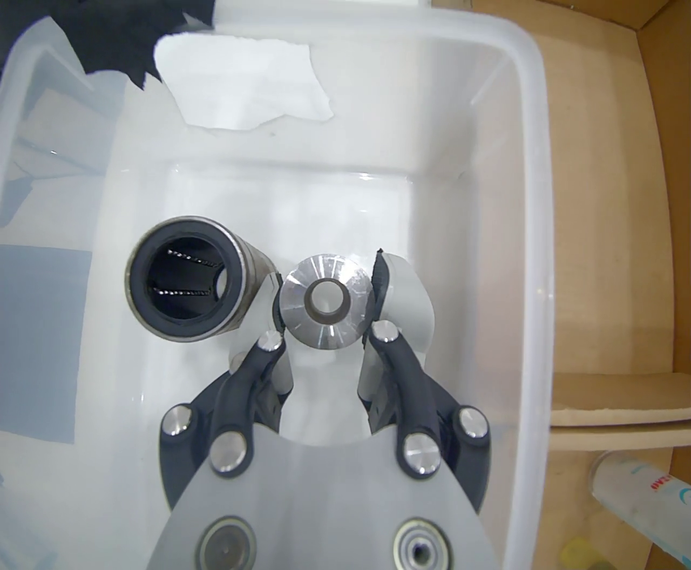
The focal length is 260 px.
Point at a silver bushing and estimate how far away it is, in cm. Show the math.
Position in the image: (301, 303)
Edges: (320, 349), (332, 254)
Span in pixels = √((332 − 320)² + (349 − 254)²) = 96 px
Actual span ≈ 4.2 cm
Distance = focal length × actual span / span in pixels = 260 × 4.2 / 96 = 11.4 cm
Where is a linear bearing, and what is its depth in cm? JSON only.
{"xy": [187, 317], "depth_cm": 11.1}
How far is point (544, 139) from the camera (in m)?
0.08
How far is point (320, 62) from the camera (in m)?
0.10
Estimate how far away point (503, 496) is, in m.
0.08
